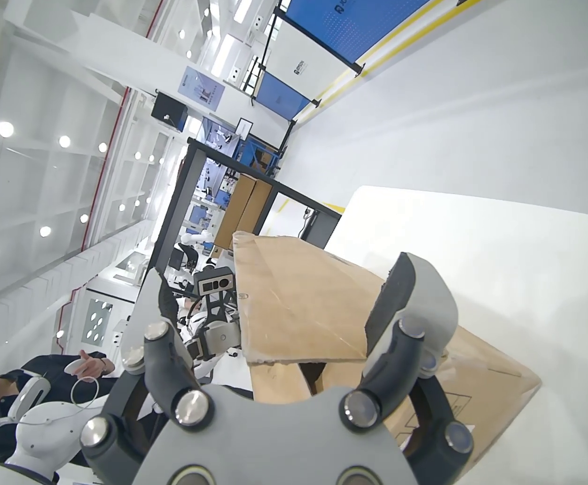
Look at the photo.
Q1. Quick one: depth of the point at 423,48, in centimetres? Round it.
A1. 162 centimetres

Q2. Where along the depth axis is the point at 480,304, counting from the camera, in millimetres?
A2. 263 millimetres

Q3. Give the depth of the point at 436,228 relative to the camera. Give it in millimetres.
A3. 354 millimetres

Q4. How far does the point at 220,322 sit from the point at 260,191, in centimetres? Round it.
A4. 57 centimetres

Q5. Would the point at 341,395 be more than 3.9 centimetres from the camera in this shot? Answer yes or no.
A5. Yes

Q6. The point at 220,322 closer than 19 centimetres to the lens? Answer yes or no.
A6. No

